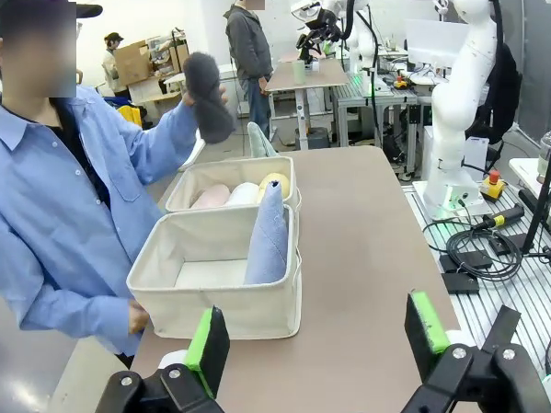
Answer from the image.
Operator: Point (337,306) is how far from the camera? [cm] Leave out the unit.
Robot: 59.6
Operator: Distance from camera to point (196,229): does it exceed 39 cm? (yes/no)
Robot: Yes
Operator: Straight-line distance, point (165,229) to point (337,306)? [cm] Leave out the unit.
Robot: 38.5
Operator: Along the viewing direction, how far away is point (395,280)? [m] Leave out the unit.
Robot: 0.628
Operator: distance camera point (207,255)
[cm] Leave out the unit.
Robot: 73.5
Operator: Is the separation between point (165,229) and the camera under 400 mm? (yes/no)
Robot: No
